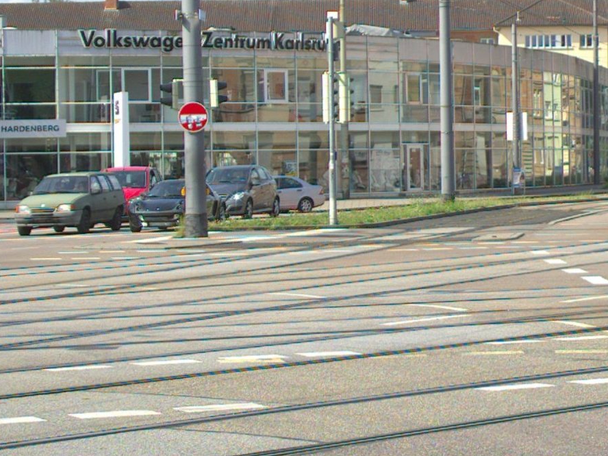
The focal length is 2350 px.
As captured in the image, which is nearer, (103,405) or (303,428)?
(303,428)

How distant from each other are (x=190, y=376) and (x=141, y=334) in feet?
14.3

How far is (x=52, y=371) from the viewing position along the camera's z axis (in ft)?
59.3

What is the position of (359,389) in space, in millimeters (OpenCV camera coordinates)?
(380, 1089, 15906)

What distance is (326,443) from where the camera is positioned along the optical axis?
1291 cm

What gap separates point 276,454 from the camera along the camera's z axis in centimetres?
1245

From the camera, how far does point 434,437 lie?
1314 cm

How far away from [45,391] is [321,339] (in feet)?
15.5

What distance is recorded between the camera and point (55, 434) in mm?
13583

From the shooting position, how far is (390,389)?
1589cm

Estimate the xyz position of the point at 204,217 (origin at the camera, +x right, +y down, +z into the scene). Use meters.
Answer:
(-2.29, -0.24, 53.90)

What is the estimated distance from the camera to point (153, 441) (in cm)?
1304

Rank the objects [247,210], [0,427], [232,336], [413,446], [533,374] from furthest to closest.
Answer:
[247,210] → [232,336] → [533,374] → [0,427] → [413,446]

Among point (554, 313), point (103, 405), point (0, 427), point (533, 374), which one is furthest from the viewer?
point (554, 313)

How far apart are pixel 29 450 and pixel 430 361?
6.05m

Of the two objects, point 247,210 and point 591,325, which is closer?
point 591,325

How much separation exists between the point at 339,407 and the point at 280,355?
409 centimetres

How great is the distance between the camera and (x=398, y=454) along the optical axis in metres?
12.4

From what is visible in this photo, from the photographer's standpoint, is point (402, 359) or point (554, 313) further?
point (554, 313)

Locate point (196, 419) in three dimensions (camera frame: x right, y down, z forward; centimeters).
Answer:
(-65, 115, 1425)

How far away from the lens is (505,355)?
1858 centimetres

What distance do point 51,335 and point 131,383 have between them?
5089 mm

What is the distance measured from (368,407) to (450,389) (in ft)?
4.28
